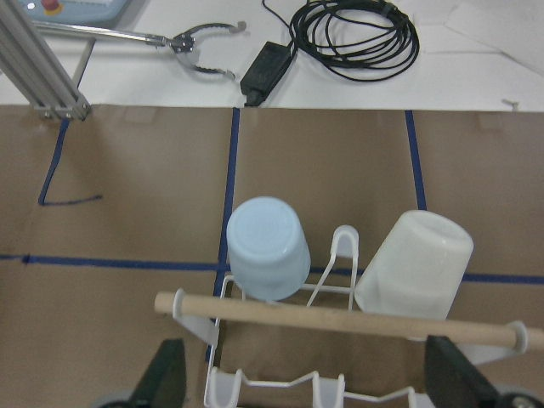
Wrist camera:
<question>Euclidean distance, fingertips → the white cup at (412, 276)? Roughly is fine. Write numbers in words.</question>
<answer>seventeen centimetres</answer>
